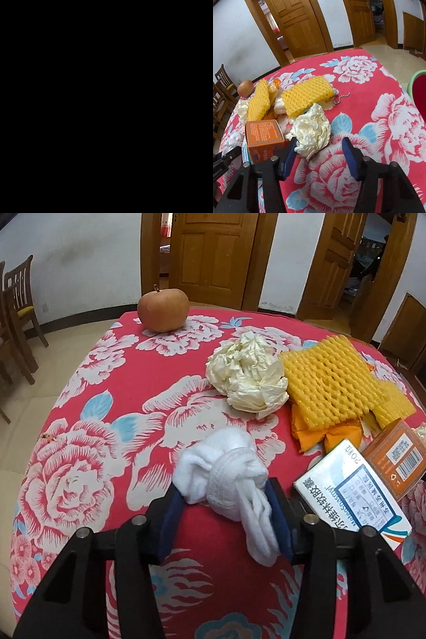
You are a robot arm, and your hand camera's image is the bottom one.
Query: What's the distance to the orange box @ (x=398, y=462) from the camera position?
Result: Around 9.0 centimeters.
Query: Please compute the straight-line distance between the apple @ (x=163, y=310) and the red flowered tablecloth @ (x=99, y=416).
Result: Around 15.2 centimeters.
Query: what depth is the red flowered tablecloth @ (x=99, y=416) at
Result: Around 15.9 centimeters.
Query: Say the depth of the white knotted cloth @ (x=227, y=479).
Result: Around 9.3 centimeters.
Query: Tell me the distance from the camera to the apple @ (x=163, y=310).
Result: Around 21.7 centimeters.
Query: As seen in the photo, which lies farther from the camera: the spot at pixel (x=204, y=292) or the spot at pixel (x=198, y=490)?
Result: The spot at pixel (x=204, y=292).
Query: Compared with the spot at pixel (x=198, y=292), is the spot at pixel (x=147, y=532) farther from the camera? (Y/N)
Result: N.
